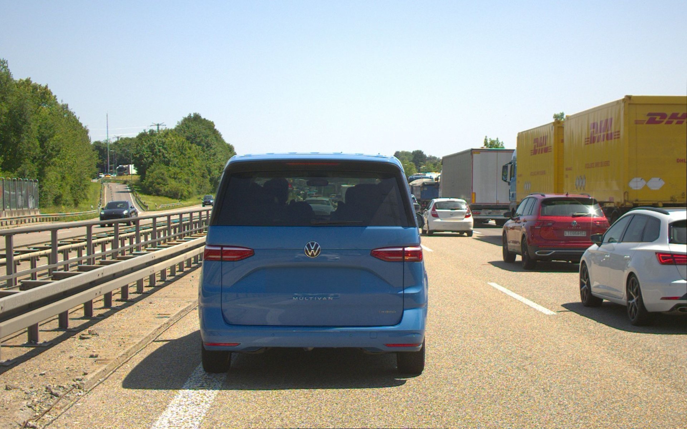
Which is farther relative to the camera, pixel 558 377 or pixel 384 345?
pixel 558 377

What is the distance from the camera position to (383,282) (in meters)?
9.64

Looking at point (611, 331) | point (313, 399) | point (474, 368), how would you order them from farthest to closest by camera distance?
point (611, 331) → point (474, 368) → point (313, 399)

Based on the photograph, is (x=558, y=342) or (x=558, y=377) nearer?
(x=558, y=377)

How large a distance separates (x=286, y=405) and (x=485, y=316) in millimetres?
7314

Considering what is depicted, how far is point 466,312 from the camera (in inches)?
653

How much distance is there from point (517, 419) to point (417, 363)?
159cm

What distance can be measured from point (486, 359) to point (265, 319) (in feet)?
9.47

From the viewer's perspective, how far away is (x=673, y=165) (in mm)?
30297

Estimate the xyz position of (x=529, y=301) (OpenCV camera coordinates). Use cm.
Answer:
(283, 137, 1843)

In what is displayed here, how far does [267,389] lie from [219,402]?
72 centimetres

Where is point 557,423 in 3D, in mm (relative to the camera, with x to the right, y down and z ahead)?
(1471, 1442, 8345)

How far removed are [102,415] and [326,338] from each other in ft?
6.20

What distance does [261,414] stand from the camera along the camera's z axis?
8.67m

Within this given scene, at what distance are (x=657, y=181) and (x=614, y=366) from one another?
19.9m

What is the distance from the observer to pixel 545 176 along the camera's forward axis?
42.8 m

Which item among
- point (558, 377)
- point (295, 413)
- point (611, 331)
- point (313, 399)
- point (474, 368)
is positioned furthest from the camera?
point (611, 331)

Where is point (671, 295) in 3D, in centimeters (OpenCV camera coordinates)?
(375, 97, 1390)

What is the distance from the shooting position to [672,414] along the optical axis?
28.4 feet

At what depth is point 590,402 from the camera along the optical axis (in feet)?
30.2

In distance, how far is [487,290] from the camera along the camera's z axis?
20.5 m

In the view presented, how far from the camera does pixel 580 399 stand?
9.34 meters
